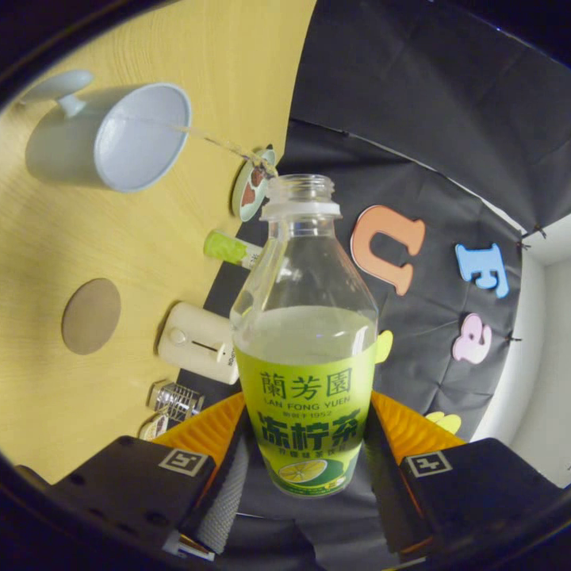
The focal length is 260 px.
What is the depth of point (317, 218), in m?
0.099
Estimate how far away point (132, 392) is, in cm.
35.4
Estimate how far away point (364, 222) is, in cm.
80.7
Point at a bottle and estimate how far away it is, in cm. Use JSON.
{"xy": [303, 310], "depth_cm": 9.4}
